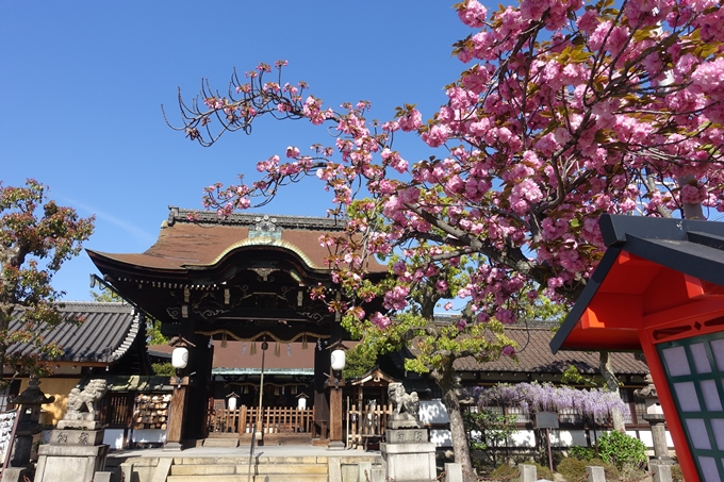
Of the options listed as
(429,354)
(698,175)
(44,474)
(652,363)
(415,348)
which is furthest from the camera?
(415,348)

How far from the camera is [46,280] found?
11.1 m

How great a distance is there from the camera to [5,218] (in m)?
10.8

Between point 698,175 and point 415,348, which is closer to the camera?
point 698,175

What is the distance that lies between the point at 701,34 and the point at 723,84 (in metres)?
0.55

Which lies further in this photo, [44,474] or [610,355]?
[610,355]

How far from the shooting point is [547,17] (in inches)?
156

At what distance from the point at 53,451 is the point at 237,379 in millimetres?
14305

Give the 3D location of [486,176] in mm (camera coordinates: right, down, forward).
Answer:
(1494, -782, 5750)

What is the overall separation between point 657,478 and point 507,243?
8811mm

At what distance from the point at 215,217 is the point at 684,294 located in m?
18.5

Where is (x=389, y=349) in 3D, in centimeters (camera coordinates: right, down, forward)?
(66, 262, 1153)

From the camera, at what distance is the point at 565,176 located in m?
5.00

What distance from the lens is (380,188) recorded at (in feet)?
23.5

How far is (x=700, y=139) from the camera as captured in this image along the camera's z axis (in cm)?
482

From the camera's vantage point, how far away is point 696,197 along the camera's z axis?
185 inches

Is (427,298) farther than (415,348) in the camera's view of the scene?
No

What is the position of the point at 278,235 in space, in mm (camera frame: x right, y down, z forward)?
(-2434, -155, 13898)

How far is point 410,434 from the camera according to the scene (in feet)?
31.0

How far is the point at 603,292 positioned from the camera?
11.8ft

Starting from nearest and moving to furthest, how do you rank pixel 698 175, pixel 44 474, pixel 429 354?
pixel 698 175 → pixel 44 474 → pixel 429 354

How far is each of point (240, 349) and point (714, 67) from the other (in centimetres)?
2529

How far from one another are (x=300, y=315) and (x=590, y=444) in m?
11.2
